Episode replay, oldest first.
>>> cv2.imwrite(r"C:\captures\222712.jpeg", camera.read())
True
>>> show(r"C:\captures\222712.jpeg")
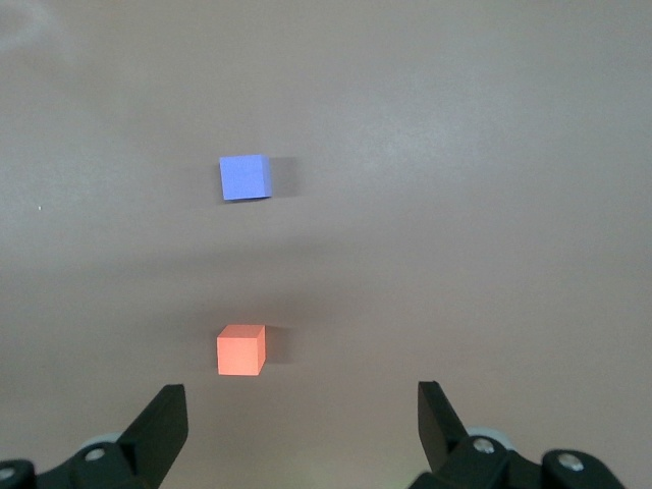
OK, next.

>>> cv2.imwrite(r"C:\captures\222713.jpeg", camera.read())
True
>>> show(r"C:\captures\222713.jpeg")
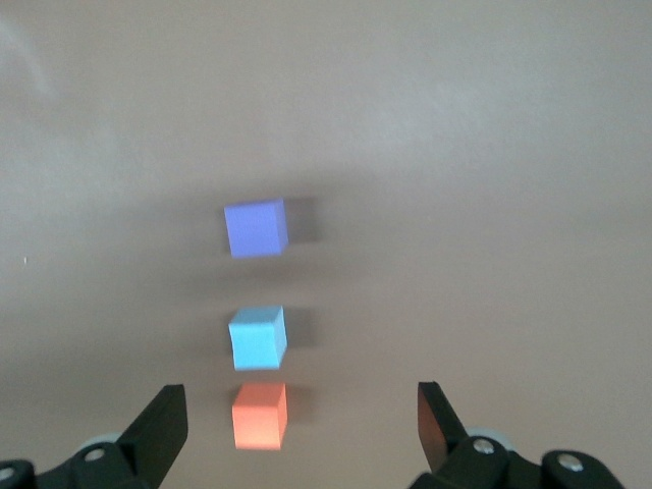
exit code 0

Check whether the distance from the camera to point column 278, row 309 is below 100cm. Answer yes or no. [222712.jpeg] yes
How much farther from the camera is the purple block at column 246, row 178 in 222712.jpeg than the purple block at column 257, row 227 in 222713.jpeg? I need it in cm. 9.3
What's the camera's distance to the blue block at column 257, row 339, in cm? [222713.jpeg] 49.8
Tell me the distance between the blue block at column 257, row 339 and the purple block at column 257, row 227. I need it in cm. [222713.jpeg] 14.5
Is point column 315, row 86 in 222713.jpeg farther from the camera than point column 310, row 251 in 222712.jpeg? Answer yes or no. no
